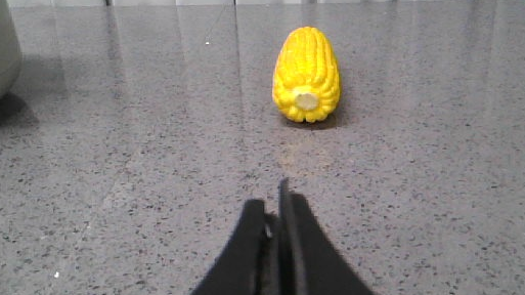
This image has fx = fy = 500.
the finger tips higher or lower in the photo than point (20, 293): higher
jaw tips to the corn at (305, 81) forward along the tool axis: 10 in
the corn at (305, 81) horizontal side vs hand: right
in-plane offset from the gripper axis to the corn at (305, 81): 1 in right, then 2 in down
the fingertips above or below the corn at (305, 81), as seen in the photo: below
